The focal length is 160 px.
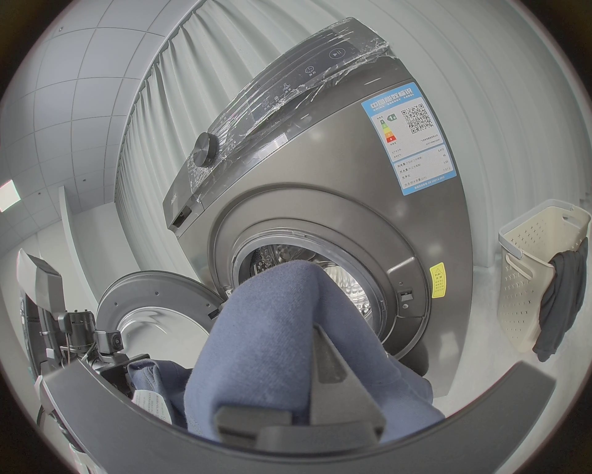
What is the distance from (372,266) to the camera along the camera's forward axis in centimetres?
20.5

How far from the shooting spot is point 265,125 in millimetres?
176

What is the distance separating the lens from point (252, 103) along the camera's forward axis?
0.573 feet

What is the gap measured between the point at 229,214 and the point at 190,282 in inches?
8.44

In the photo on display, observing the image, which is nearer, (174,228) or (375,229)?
(375,229)

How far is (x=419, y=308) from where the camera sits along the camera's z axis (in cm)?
18.8

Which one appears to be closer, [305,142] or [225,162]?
[305,142]

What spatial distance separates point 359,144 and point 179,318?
1.593 feet

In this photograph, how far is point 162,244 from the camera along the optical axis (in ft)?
5.118

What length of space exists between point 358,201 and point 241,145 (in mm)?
175

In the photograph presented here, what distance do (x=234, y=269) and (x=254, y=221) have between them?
0.129 m

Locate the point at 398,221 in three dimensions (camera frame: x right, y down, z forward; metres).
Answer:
(0.116, -0.018, 0.163)

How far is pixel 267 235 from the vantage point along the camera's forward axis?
25.4 cm

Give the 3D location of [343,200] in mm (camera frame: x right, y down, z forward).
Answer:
(56, -43, 186)

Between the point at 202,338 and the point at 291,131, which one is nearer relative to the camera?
the point at 291,131

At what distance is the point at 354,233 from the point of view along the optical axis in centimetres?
19.9

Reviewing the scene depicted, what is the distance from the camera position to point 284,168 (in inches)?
7.70

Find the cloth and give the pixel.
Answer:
[277, 352]
